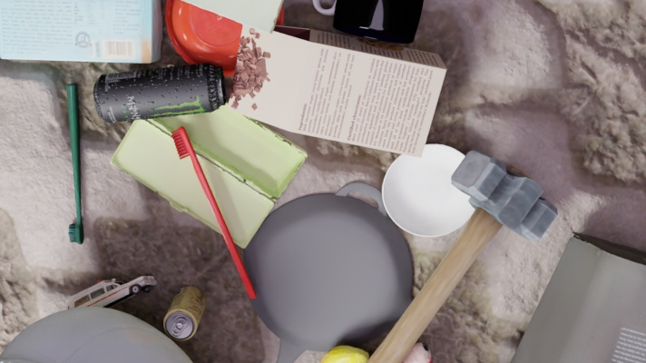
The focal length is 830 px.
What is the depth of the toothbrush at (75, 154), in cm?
96.6
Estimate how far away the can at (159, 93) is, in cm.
88.9
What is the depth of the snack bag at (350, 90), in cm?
86.8
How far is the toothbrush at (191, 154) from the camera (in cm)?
93.5
